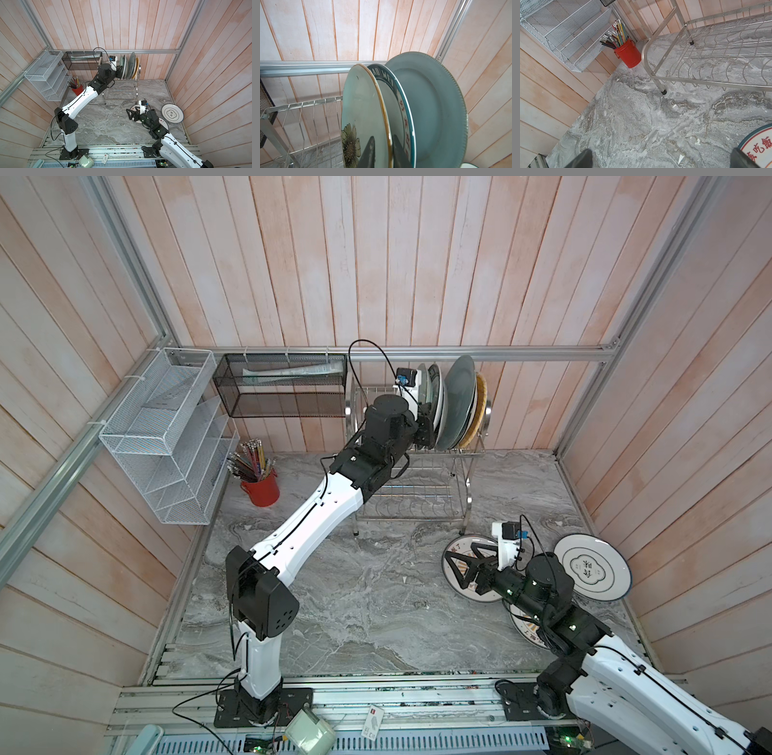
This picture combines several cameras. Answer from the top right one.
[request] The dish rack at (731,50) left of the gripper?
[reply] no
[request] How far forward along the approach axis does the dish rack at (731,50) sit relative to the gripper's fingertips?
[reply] Roughly 13.8 in.
